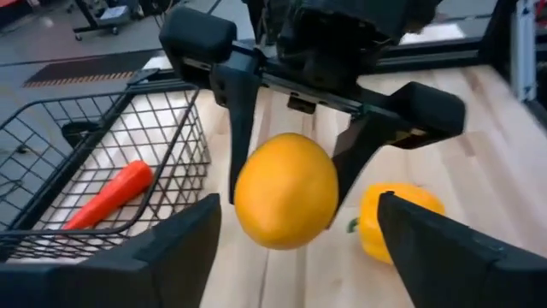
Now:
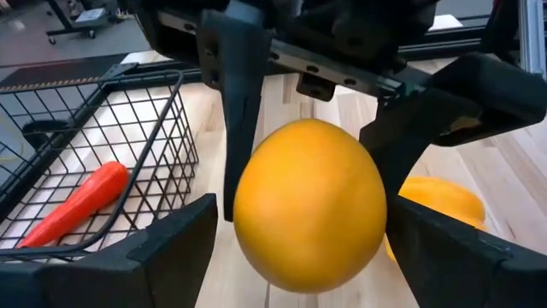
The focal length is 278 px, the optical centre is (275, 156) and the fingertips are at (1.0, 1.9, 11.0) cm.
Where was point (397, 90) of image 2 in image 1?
[358, 108]
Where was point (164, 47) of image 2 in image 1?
[186, 77]
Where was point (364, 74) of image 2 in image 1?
[333, 97]
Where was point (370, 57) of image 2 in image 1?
[333, 88]
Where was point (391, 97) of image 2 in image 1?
[355, 113]
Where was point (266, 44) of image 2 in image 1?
[255, 84]
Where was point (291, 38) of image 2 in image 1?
[278, 71]
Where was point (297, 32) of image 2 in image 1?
[282, 69]
